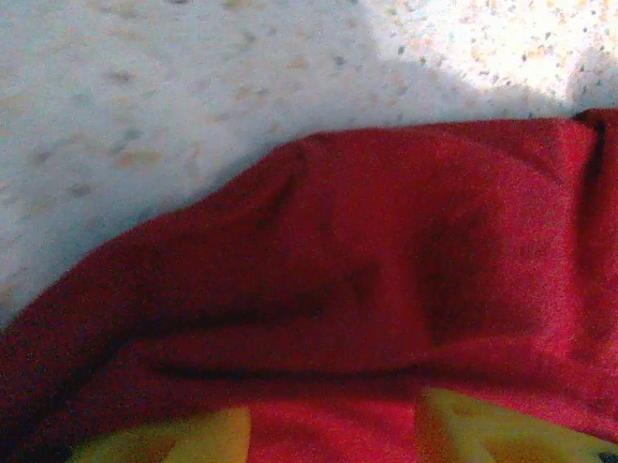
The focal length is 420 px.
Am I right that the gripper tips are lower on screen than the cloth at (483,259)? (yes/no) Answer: yes
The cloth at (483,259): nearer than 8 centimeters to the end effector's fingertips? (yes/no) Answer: yes
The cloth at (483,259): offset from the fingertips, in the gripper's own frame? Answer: 3.8 centimeters right, 2.4 centimeters up, 2.7 centimeters forward
